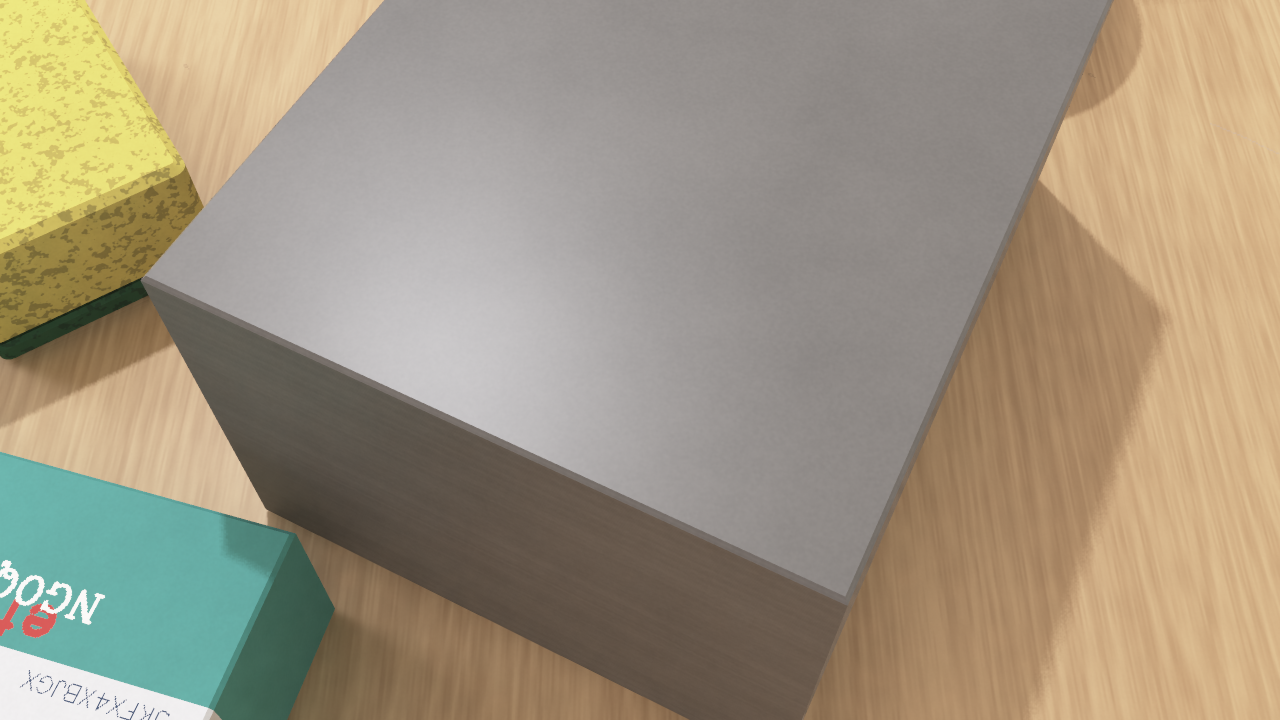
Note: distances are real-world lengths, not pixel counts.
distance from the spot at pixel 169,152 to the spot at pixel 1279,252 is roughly 0.270 metres
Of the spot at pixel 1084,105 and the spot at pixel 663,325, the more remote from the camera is the spot at pixel 1084,105.
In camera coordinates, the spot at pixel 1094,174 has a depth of 0.337 metres.
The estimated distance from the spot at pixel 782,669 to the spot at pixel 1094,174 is 0.186 metres.
